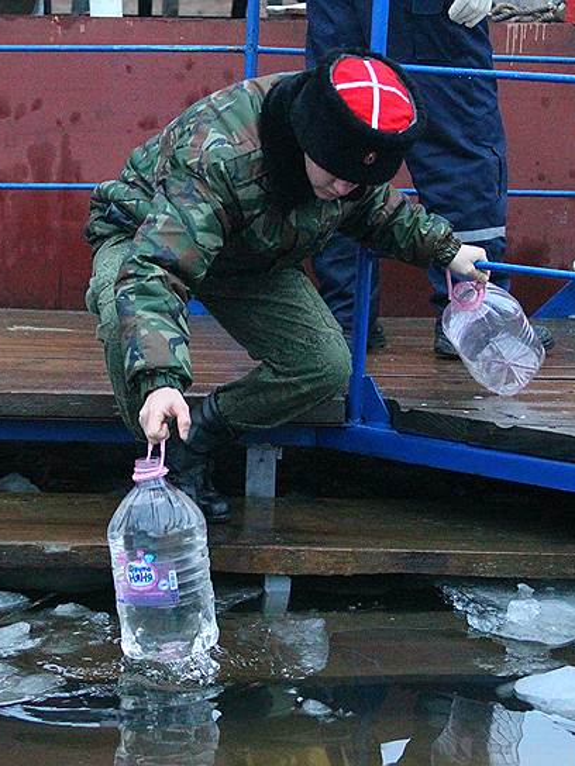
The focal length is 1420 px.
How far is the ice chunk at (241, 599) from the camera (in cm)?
374.8
